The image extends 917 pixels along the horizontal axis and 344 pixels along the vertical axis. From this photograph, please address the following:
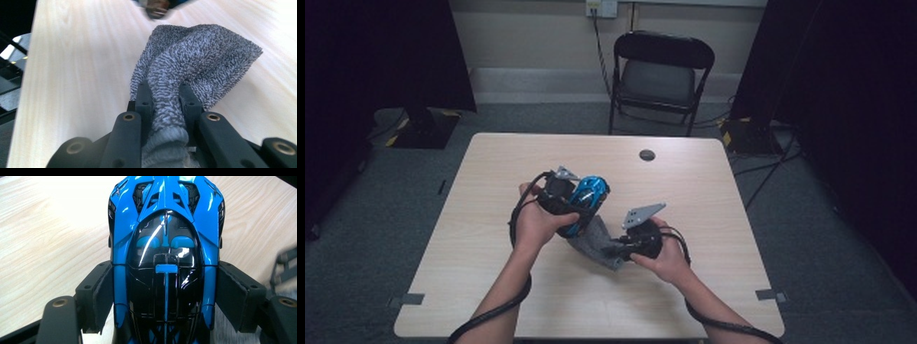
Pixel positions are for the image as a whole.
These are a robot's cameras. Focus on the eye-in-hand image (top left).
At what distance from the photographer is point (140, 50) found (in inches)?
8.48

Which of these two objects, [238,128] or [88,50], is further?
[88,50]

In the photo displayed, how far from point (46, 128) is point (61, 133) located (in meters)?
0.022

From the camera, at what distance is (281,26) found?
19.5cm

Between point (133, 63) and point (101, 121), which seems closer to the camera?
point (101, 121)

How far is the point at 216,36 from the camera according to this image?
0.365 ft

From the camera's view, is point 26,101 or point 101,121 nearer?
point 101,121

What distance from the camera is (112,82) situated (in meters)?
0.192

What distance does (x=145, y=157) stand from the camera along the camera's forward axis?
3.22 inches

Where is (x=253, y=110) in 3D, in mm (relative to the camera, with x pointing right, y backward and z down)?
(100, -145, 26)

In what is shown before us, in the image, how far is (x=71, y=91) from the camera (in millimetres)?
196

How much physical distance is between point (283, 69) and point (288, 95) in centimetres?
3.2

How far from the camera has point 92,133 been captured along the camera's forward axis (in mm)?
160

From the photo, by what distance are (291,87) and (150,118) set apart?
0.159 meters

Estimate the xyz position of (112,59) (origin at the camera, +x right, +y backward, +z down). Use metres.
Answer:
(-0.051, -0.215, -0.035)

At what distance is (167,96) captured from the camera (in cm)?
8.6

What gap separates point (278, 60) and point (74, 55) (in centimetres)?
26.7

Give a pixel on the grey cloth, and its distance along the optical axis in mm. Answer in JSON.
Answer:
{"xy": [195, 63], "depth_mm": 105}
